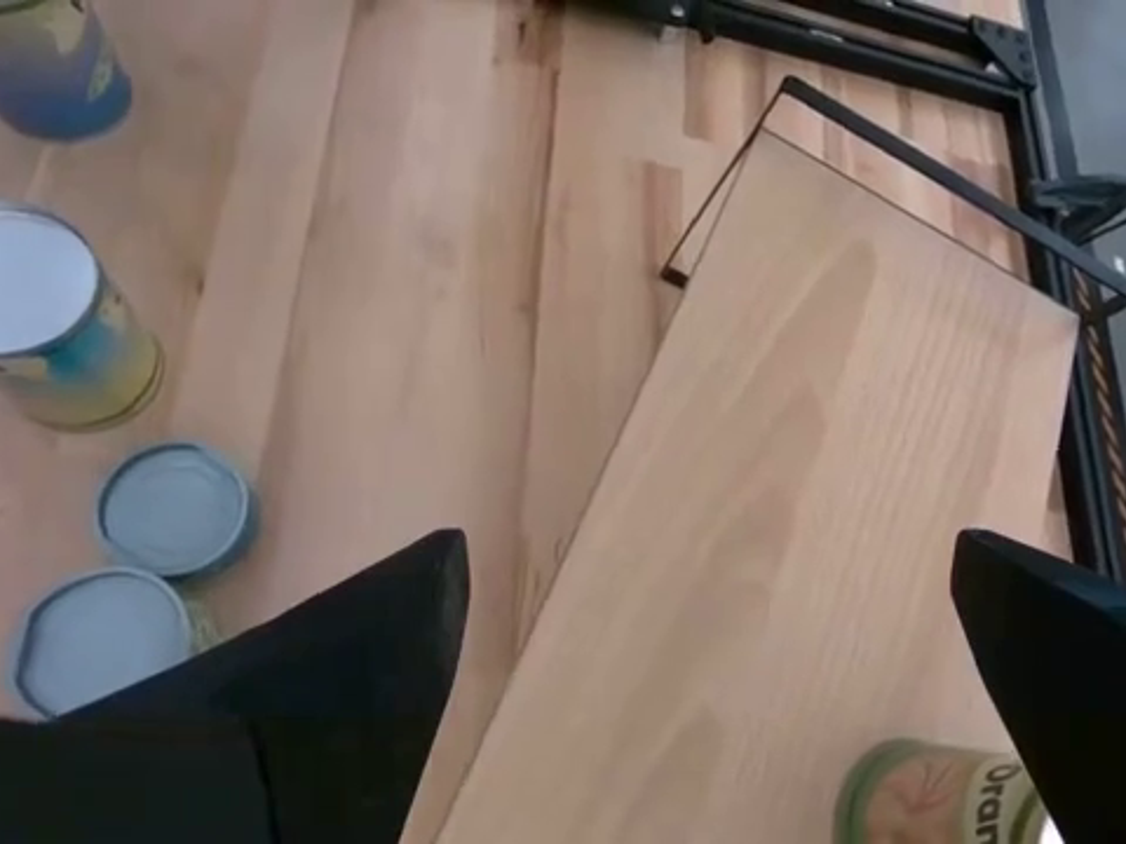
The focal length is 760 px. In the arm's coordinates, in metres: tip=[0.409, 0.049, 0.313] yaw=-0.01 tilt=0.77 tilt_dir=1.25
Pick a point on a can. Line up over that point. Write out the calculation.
Can: at (17, 305)
Where the gripper would land: (541, 651)
Offset right in the image ≈ -0.209 m
Offset up in the image ≈ 0.130 m
Image right, in the arm's axes = (cos(yaw), sin(yaw)) = (cos(-0.01), sin(-0.01)) = (1.000, -0.010)
Image up, in the arm's axes = (-sin(yaw), cos(yaw)) = (0.010, 1.000)
Move = offset right × image right + offset up × image up = -0.209 × (1.000, -0.010) + 0.130 × (0.010, 1.000) = (-0.208, 0.132) m
Goal = tip + move = (0.409, 0.049) + (-0.208, 0.132) = (0.201, 0.181) m
Length of the move = √((-0.208)² + 0.132²) = 0.246 m
Lined up before moving (within 0.02 m)? 0.246 ≥ 0.02, so no
